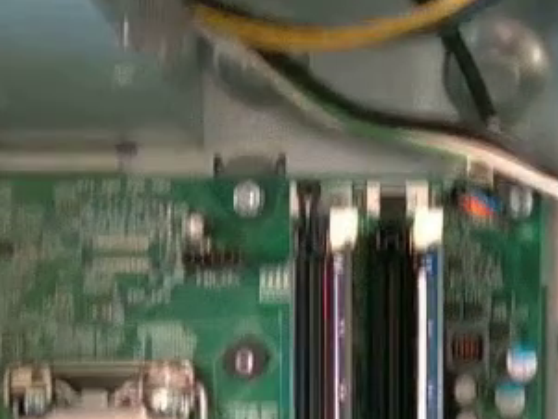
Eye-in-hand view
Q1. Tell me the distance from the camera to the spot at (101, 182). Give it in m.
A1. 0.200 meters

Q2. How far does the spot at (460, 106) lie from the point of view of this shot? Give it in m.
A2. 0.211 meters

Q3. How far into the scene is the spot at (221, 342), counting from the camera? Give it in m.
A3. 0.195 meters

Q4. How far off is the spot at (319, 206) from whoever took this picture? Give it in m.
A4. 0.195 meters

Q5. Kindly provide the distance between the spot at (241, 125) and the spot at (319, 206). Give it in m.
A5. 0.035 meters

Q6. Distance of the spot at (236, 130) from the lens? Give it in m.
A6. 0.210 meters

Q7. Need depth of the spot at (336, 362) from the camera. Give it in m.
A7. 0.187 meters

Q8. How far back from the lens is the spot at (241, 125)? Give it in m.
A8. 0.210 meters

